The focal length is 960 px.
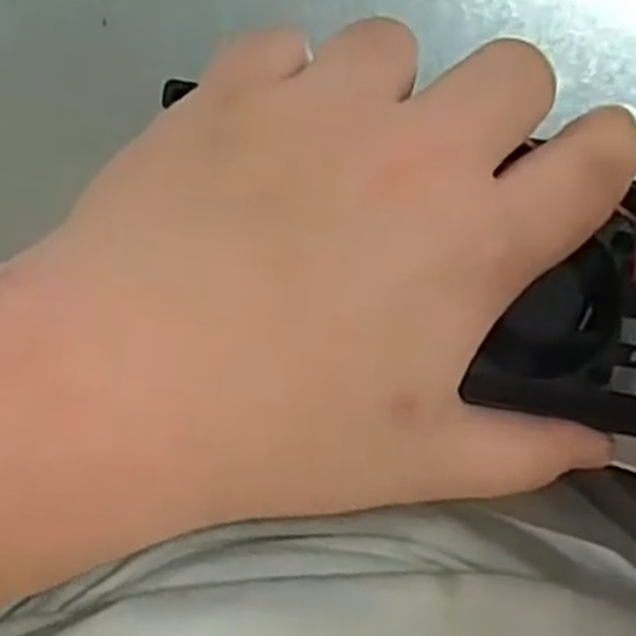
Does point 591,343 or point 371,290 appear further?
point 591,343

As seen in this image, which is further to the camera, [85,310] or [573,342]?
[573,342]

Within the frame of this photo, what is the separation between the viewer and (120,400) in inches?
7.15

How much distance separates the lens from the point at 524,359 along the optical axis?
9.10 inches

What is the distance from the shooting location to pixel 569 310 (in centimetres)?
23.0

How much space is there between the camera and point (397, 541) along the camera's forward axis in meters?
0.30

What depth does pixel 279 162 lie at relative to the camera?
0.19 m

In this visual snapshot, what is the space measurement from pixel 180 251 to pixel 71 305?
0.02m

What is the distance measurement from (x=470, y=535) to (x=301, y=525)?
58 mm

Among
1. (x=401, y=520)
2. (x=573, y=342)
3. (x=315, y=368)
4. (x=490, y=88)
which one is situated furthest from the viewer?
(x=401, y=520)

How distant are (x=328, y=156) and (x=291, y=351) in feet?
0.13

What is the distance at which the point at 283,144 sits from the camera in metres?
0.19

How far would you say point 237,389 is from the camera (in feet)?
0.59

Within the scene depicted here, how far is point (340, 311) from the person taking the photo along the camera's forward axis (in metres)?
0.18

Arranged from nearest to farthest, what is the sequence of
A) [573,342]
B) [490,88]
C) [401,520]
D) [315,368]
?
[315,368]
[490,88]
[573,342]
[401,520]

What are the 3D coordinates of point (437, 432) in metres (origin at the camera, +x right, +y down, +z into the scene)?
(0.026, 0.024, 0.210)

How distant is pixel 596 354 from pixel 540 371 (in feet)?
0.04

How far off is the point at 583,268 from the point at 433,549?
0.11 metres

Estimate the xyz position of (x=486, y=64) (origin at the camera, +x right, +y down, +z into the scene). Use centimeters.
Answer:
(3.6, -5.4, 20.6)

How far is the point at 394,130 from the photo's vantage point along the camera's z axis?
19.4 centimetres

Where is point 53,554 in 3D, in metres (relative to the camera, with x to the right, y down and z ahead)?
(-0.052, 0.046, 0.188)

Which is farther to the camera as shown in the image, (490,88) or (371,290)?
(490,88)

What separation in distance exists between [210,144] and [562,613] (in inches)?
6.57
